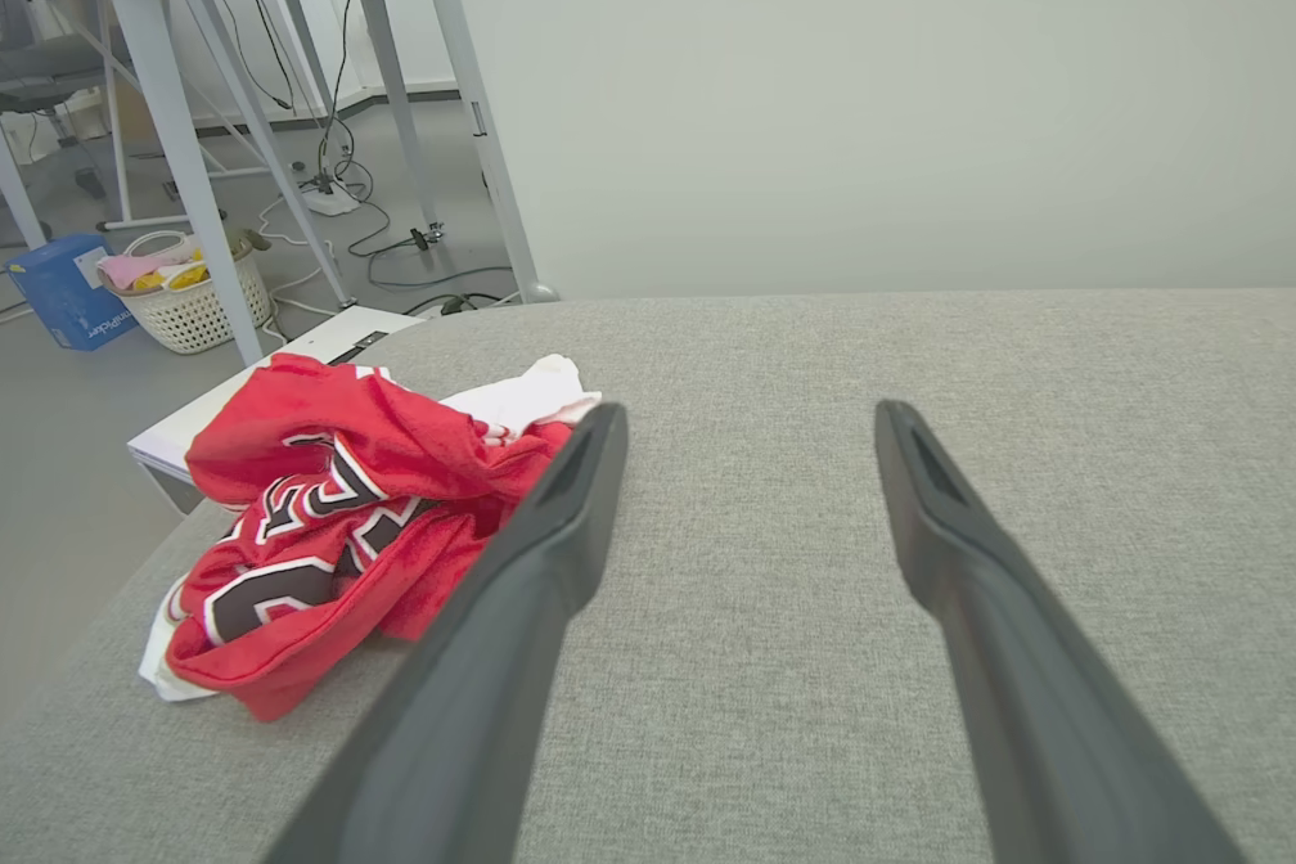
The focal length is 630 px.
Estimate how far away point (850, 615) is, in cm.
24.0
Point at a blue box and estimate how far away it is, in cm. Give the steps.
Position in the image: (82, 313)
Edges: (50, 242), (96, 348)
Size in pixels = √((96 − 50)² + (348 − 242)²) = 116 px
Actual size ≈ 21.4 cm
Depth = focal length × actual size ÷ size in pixels = 630 × 21.4 ÷ 116 = 116.2 cm
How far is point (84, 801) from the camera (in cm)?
21.1
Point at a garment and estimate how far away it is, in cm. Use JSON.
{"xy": [373, 493], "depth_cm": 21.5}
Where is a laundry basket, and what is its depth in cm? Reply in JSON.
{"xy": [179, 315], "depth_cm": 111.6}
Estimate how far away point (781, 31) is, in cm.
55.0
